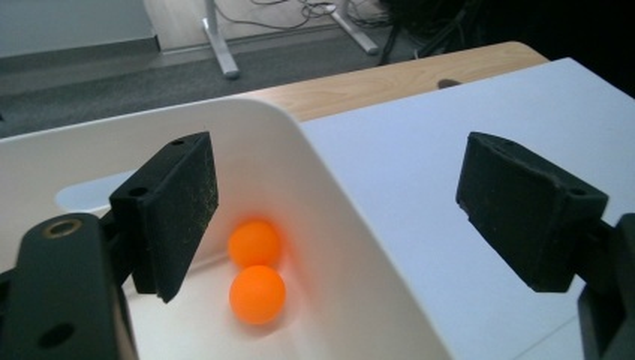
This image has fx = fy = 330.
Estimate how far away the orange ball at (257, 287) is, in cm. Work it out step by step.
Physical span ≈ 4.0 cm
Edge pixels: (257, 266), (257, 323)
Span in pixels = 323 - 266 = 57 px
Distance = focal length × physical span / span in pixels = 330 × 4.0 / 57 = 23.2 cm
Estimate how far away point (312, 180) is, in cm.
17.7
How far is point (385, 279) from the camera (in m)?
0.139
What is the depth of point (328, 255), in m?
0.189
